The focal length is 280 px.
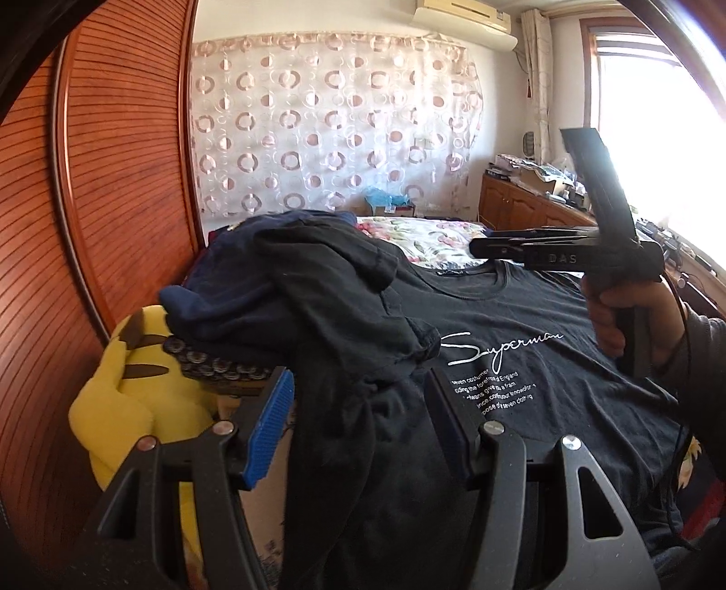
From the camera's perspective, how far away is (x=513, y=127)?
1835 mm

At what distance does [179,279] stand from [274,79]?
1.540 m

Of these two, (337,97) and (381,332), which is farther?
(337,97)

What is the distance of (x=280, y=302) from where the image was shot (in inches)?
8.12

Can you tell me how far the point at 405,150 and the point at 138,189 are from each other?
72.01 inches

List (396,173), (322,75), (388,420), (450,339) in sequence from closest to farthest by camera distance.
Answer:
(388,420), (450,339), (322,75), (396,173)

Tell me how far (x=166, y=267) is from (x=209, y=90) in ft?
4.976

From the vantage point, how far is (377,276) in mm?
268

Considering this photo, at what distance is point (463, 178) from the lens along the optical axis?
2031 mm

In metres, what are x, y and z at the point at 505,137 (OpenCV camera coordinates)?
(1.262, -1.432, 1.891)

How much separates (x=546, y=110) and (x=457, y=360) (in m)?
2.365

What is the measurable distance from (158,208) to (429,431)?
1.003 meters

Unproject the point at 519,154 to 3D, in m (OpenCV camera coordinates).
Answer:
(1.441, -1.337, 1.979)

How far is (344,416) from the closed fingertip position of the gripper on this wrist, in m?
0.051

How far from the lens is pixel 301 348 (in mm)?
185

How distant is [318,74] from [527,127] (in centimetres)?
178.6

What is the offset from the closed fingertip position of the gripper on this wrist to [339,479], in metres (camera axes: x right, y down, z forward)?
(-0.013, 0.071, 0.010)

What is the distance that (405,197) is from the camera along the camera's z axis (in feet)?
6.637

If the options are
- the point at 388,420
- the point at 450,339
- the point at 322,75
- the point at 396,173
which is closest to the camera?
the point at 388,420

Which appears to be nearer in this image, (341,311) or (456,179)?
(341,311)

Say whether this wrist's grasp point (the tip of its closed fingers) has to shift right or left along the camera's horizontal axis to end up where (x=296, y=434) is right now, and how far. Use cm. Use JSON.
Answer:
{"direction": "left", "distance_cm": 3.8}

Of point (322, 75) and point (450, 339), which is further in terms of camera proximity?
point (322, 75)

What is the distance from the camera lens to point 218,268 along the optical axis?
0.272 metres

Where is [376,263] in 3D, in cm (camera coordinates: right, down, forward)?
(1.6, -3.8, 27.2)

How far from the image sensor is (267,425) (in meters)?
0.083

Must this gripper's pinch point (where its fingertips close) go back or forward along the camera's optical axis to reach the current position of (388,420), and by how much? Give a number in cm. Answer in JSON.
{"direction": "forward", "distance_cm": 6.6}

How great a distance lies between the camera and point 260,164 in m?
1.751
